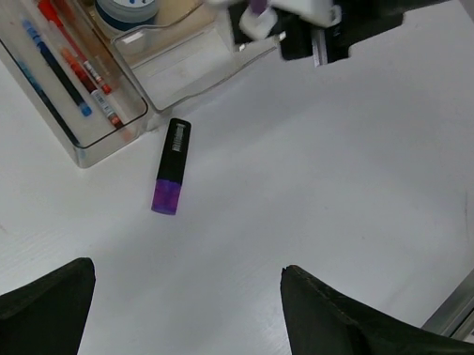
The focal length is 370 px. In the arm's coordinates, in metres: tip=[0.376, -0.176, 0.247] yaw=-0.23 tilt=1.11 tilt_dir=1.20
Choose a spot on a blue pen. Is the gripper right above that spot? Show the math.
Blue pen: at (27, 25)
Where the gripper would land: (130, 290)
Gap right in the picture ~ -0.119 m
Gap up in the picture ~ 0.264 m
Picture right, in the arm's axes = (cos(yaw), sin(yaw)) = (cos(-0.23), sin(-0.23)) = (0.974, -0.228)
Picture up, in the arm's axes = (-sin(yaw), cos(yaw)) = (0.228, 0.974)
Move = gap right * picture right + gap up * picture up = -0.119 * (0.974, -0.228) + 0.264 * (0.228, 0.974) = (-0.056, 0.284) m
Goal = tip + move = (0.376, -0.176) + (-0.056, 0.284) = (0.320, 0.108) m
Distance to move = sqrt((-0.056)**2 + 0.284**2) = 0.289 m
Lined up (within 0.02 m)? 0.289 >= 0.02, so no
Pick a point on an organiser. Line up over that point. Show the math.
Organiser: at (107, 68)
Where the gripper would land: (130, 290)
Gap right in the picture ~ -0.037 m
Gap up in the picture ~ 0.220 m
Picture right, in the arm's axes = (cos(yaw), sin(yaw)) = (cos(-0.23), sin(-0.23)) = (0.974, -0.228)
Picture up, in the arm's axes = (-sin(yaw), cos(yaw)) = (0.228, 0.974)
Move = gap right * picture right + gap up * picture up = -0.037 * (0.974, -0.228) + 0.220 * (0.228, 0.974) = (0.014, 0.223) m
Goal = tip + move = (0.376, -0.176) + (0.014, 0.223) = (0.390, 0.047) m
Distance to move = sqrt(0.014**2 + 0.223**2) = 0.223 m
Lined up to begin with (within 0.02 m)? 0.223 >= 0.02, so no
